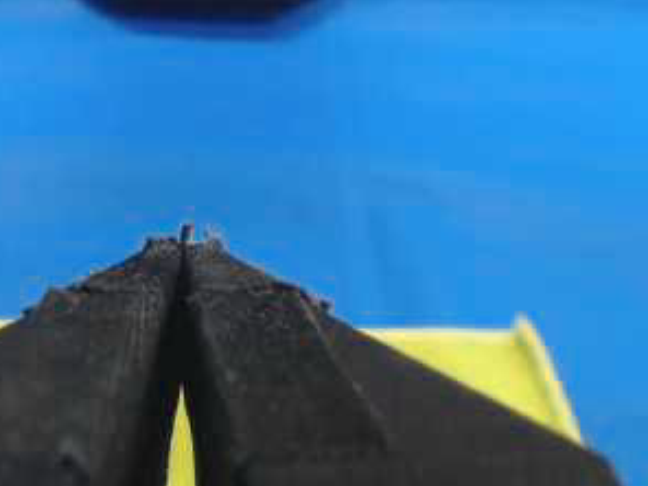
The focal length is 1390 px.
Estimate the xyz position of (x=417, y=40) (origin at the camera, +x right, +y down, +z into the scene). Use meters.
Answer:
(0.049, -0.107, 0.748)

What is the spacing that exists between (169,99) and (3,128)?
0.274 feet

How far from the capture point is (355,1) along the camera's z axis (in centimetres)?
78.3

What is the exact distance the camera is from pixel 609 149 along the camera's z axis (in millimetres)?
672

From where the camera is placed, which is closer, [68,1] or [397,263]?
[397,263]

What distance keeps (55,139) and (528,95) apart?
236 mm

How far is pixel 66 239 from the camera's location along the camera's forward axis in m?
0.59

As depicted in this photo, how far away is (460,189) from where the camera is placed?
0.64 meters

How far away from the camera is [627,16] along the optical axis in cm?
79.1

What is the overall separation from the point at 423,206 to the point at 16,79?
0.22 meters

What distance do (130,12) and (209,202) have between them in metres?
0.18

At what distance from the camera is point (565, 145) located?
0.67 metres

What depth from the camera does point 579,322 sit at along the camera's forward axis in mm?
132

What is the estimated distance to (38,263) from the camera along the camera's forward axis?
0.57 meters

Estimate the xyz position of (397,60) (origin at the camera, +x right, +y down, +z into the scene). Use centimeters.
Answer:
(3.8, -9.4, 72.7)

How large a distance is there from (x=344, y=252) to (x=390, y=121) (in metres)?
0.11

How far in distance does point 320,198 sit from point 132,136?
3.89 inches

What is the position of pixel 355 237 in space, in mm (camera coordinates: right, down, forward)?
(13, -2, 604)

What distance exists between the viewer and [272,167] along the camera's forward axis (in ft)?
2.10
